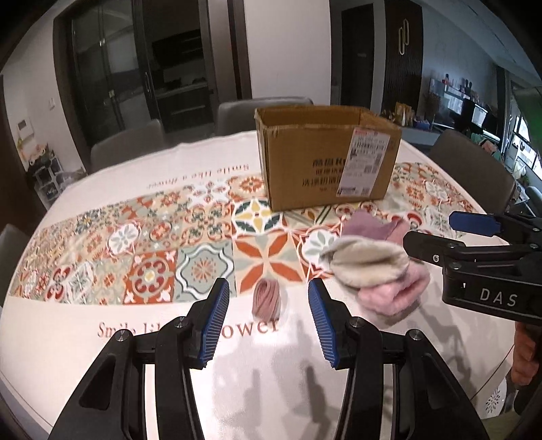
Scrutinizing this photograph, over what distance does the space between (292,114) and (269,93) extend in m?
1.130

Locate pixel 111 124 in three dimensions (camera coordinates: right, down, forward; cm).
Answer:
(-130.9, -88.0, 119.5)

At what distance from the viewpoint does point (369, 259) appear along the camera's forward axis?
21.8 cm

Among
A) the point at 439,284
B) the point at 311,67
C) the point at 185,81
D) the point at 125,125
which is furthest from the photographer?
the point at 185,81

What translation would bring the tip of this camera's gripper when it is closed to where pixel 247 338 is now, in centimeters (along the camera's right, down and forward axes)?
(-2.4, 8.9, 8.4)

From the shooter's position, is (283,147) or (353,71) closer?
(283,147)

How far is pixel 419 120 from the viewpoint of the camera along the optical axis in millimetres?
1879

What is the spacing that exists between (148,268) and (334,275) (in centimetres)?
28.1

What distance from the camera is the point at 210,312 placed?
8.7 cm

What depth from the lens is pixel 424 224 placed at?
1.048 ft

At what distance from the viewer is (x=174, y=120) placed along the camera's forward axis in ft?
9.067

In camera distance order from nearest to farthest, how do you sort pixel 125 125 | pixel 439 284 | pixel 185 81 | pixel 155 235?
pixel 439 284 → pixel 155 235 → pixel 125 125 → pixel 185 81

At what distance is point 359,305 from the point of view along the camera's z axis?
9.12 inches

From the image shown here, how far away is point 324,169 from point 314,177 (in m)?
0.022

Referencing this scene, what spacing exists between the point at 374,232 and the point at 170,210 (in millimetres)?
373

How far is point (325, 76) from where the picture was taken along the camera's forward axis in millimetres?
1162

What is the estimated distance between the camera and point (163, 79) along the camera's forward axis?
251.5 cm

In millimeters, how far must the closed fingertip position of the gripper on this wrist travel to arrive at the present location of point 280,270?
150

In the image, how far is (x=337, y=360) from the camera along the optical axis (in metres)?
0.064

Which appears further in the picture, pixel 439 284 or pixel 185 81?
pixel 185 81

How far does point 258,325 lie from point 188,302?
9.8cm

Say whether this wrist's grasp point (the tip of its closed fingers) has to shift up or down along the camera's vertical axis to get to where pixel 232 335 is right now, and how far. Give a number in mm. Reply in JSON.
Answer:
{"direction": "down", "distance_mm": 87}

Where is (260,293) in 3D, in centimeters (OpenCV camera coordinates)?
(-0.9, 7.5, 23.8)

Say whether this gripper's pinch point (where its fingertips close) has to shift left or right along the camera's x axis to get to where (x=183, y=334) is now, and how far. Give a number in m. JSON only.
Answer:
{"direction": "left", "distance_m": 0.034}

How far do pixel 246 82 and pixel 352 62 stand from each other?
2427 mm

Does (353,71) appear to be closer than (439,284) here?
No

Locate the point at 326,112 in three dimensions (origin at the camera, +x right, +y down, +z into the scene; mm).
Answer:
(119, -241, 367)
